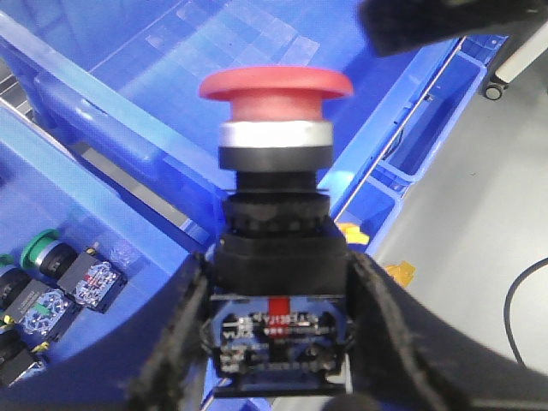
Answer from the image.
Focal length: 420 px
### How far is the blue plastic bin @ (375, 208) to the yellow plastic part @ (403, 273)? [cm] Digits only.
36.2

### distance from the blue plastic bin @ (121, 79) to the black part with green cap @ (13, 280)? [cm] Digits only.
23.6

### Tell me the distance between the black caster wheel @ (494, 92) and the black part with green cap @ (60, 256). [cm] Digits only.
169.0

